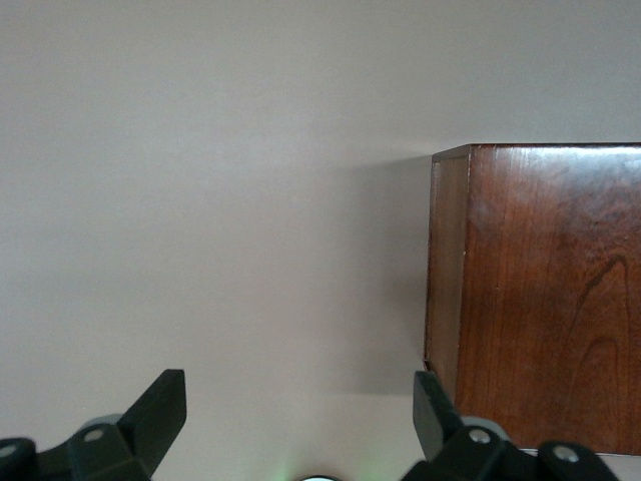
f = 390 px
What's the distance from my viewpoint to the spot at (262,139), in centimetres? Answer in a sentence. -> Looking through the camera, the spot at (262,139) is about 62.3 centimeters away.
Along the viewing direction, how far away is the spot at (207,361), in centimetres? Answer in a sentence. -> The distance between the lens and the spot at (207,361) is 69.8 centimeters.
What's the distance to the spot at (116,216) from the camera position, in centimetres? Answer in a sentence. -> The spot at (116,216) sits 66.8 centimeters from the camera.
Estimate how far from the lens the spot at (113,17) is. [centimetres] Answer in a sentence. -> The camera is separated from the spot at (113,17) by 61.2 centimeters.
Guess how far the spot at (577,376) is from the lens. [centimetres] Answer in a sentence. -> Measured from the camera, the spot at (577,376) is 42.3 centimeters away.
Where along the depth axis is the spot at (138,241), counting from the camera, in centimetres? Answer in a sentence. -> From the lens, the spot at (138,241) is about 67.1 centimeters away.
